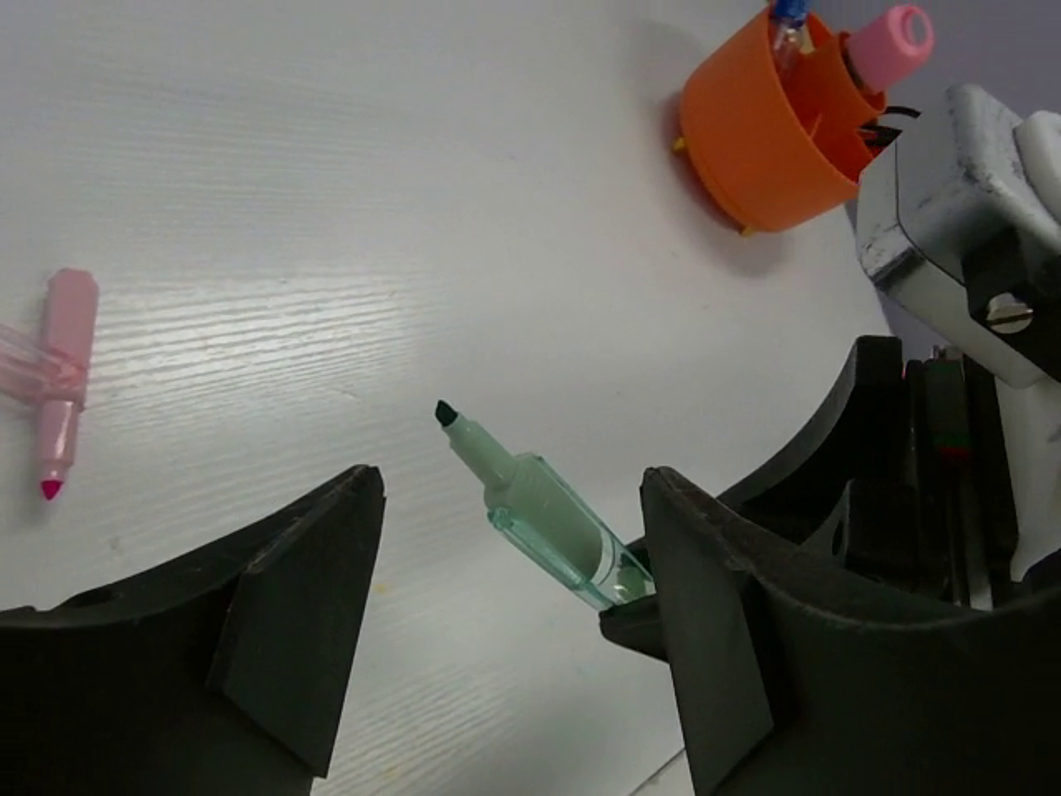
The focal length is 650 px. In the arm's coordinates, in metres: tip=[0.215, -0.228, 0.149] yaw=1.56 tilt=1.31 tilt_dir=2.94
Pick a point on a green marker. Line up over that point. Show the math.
Green marker: at (532, 504)
Spot straight below the gripper: (316, 552)
Gap right in the image ≈ 0.029 m
Gap up in the image ≈ 0.003 m
Image right, in the arm's axes = (cos(yaw), sin(yaw)) = (cos(1.56), sin(1.56)) = (0.011, 1.000)
Image up, in the arm's axes = (-sin(yaw), cos(yaw)) = (-1.000, 0.011)
Move = gap right × image right + gap up × image up = 0.029 × (0.011, 1.000) + 0.003 × (-1.000, 0.011) = (-0.003, 0.029) m
Target = tip + move = (0.215, -0.228) + (-0.003, 0.029) = (0.212, -0.199) m
Distance to move = √((-0.003)² + 0.029²) = 0.029 m
Already lined up (within 0.02 m)? 0.029 ≥ 0.02, so no
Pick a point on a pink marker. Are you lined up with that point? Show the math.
Pink marker: at (892, 45)
Spot straight below the gripper: (316, 552)
Gap right in the image ≈ 0.278 m
Gap up in the image ≈ 0.317 m
Image right, in the arm's axes = (cos(yaw), sin(yaw)) = (cos(1.56), sin(1.56)) = (0.011, 1.000)
Image up, in the arm's axes = (-sin(yaw), cos(yaw)) = (-1.000, 0.011)
Move = gap right × image right + gap up × image up = 0.278 × (0.011, 1.000) + 0.317 × (-1.000, 0.011) = (-0.314, 0.281) m
Target = tip + move = (0.215, -0.228) + (-0.314, 0.281) = (-0.099, 0.053) m
Distance to move = √((-0.314)² + 0.281²) = 0.421 m
Lined up (within 0.02 m)? 0.421 ≥ 0.02, so no
